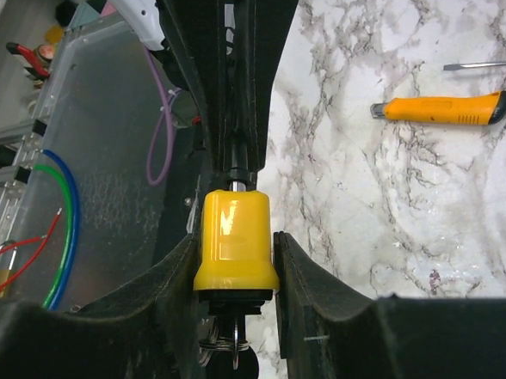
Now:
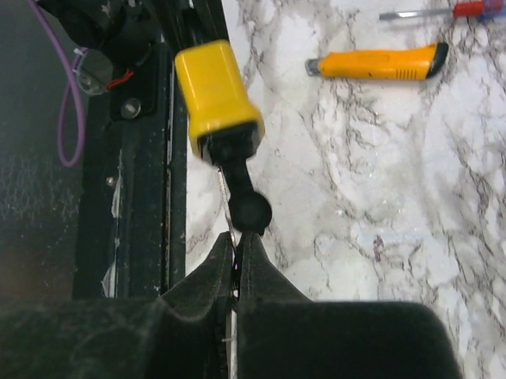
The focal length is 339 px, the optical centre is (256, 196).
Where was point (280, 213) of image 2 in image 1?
[339, 241]
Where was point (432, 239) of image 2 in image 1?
[492, 278]
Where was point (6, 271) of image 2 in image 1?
[93, 272]
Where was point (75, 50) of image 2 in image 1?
[169, 91]
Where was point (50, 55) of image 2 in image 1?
[148, 94]
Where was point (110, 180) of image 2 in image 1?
[188, 200]
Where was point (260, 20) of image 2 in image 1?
[331, 68]
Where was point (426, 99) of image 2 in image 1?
[488, 143]
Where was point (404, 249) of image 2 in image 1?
[461, 285]
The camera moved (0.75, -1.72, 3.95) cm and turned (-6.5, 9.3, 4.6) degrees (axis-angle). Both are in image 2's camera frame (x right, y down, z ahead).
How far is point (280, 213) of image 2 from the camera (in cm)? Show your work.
Same point in image 1: (339, 241)
Lens distortion: small
Without the rotation = (339, 241) rotated by (6.5, -9.3, -4.6) degrees = (284, 197)
Shift in y = 197 − 213 = -16 px
Pixels from centre = 197 − 196 = 1 px
Depth = (focal length × move down − pixels from centre × move ahead) / shift = (339 × (-1.72) − 1 × 3.95) / (-16) = (-583.08 − 3.95) / (-16) = -587.03 / (-16) = 36.7 cm
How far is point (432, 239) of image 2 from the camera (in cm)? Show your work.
Same point in image 1: (492, 278)
Lens distortion: small
Without the rotation = (492, 278) rotated by (6.5, -9.3, -4.6) degrees = (419, 218)
Shift in y = 218 − 239 = -21 px
Pixels from centre = 218 − 196 = 22 px
Depth = (focal length × move down − pixels from centre × move ahead) / shift = (339 × (-1.72) − 22 × 3.95) / (-21) = (-583.08 − 86.9) / (-21) = -669.98 / (-21) = 31.9 cm
